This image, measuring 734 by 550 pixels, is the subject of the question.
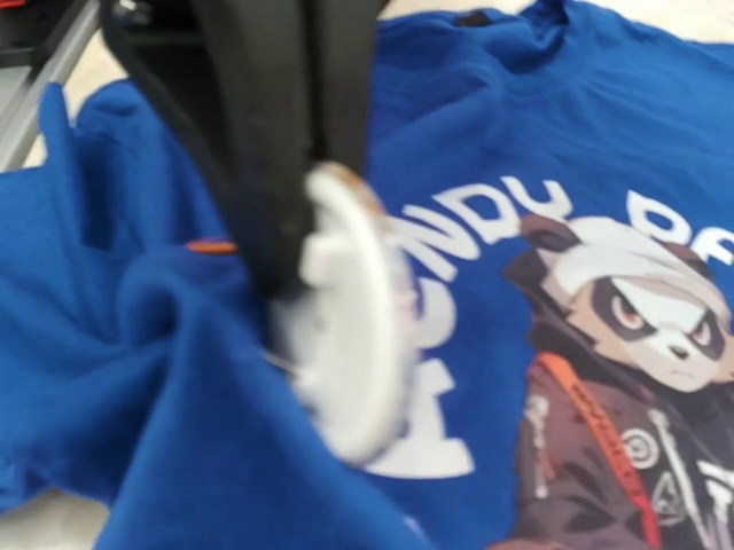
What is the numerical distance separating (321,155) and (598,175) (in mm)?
185

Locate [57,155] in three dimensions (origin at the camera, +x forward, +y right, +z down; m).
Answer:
(0.195, -0.109, -0.043)

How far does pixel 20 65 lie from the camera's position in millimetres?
284

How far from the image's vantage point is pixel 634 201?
22.3cm

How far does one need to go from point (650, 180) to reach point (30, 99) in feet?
0.961

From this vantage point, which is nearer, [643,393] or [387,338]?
[387,338]

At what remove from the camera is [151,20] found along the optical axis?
0.107 meters

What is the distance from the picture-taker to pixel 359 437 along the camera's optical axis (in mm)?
71

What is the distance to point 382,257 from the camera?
0.069m

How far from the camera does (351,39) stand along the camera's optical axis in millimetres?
80

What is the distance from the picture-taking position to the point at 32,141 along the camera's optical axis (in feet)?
0.782

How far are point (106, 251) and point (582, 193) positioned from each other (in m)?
0.177

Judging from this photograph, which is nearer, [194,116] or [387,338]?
[387,338]

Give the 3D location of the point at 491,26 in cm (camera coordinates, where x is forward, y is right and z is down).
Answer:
(25.5, 6.0, -11.5)

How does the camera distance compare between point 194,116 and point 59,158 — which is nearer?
point 194,116

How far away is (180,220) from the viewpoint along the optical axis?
185 millimetres

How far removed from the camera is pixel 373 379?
6.9 cm

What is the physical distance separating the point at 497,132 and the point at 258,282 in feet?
0.566

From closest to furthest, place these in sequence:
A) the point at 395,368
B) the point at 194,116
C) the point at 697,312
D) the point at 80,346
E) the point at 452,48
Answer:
the point at 395,368
the point at 194,116
the point at 80,346
the point at 697,312
the point at 452,48

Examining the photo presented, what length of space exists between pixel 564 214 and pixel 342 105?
0.510ft

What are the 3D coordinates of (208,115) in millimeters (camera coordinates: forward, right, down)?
(99, -27, -28)

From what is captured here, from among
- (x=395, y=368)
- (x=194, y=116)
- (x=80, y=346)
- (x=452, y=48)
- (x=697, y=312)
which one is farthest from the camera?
(x=452, y=48)
